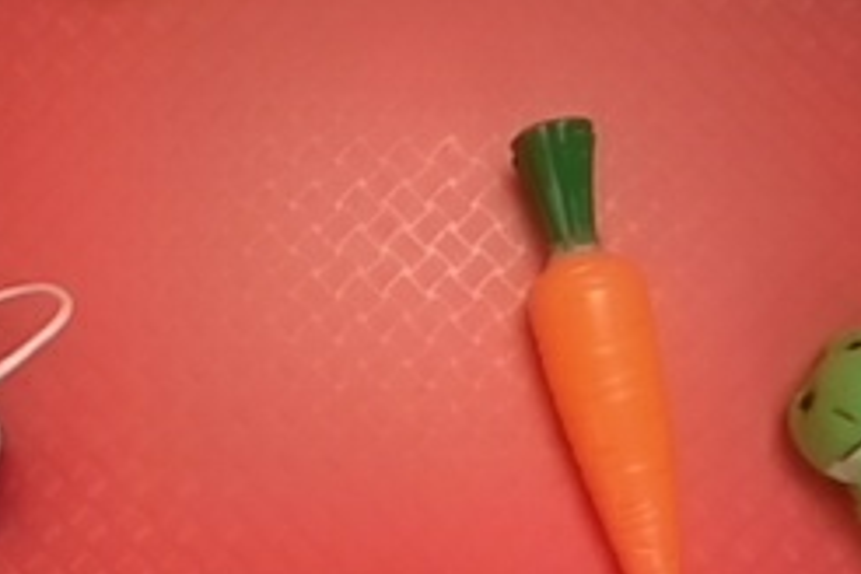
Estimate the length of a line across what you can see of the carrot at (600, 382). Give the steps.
Real span ≈ 2.8 cm
Opposite edges: (548, 396), (660, 368)
Apparent span = √((660 − 548)² + (396 − 368)²) = 115 px
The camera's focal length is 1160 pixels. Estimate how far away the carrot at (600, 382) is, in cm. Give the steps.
Distance from the camera = focal length × real span ÷ apparent span = 1160 × 2.8 ÷ 115 = 28.2 cm
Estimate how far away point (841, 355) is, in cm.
27.4
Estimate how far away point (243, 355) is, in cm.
29.6
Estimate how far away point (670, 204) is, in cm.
30.0
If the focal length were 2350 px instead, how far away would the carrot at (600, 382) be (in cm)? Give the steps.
Distance from the camera = focal length × real span ÷ apparent span = 2350 × 2.8 ÷ 115 = 57.2 cm
